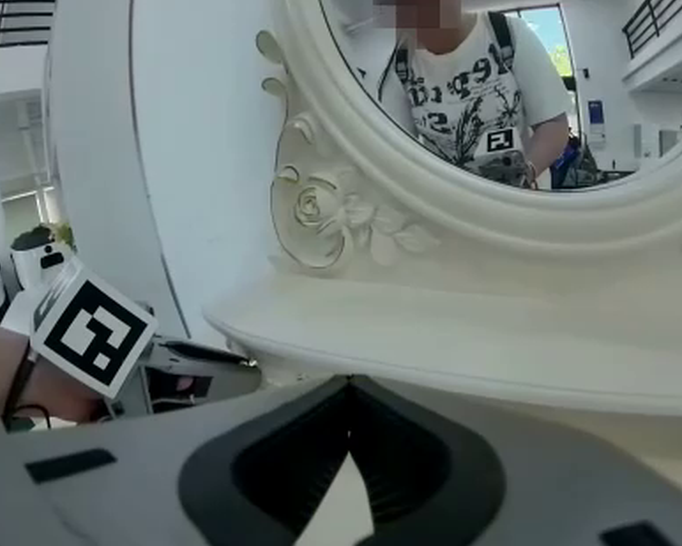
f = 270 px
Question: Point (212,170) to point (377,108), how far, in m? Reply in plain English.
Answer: My estimate is 0.396 m.

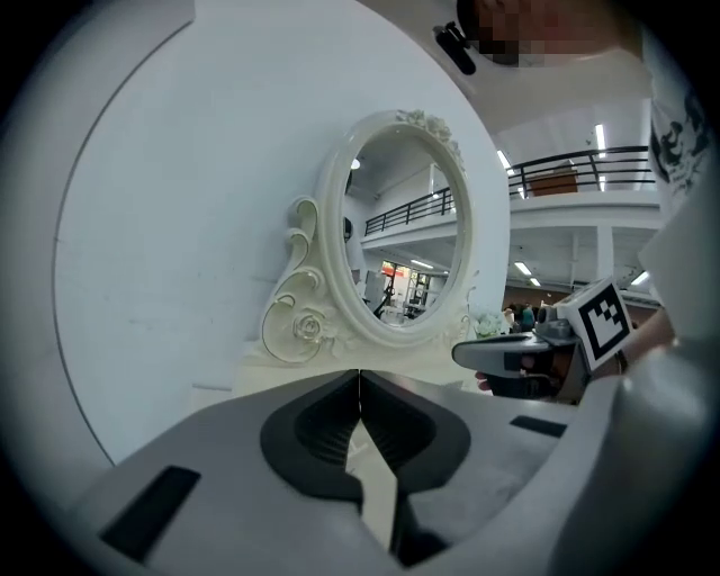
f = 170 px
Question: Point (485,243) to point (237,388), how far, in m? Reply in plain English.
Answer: My estimate is 0.955 m.

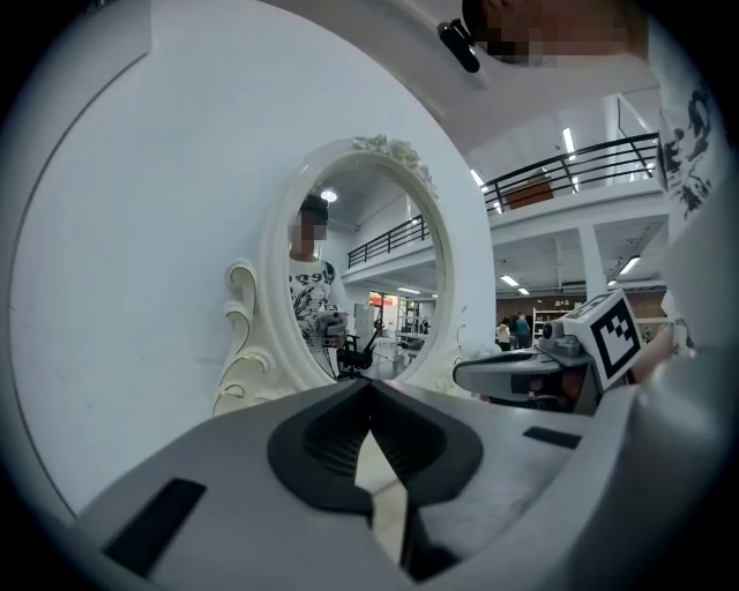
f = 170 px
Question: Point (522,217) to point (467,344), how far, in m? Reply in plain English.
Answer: My estimate is 2.996 m.

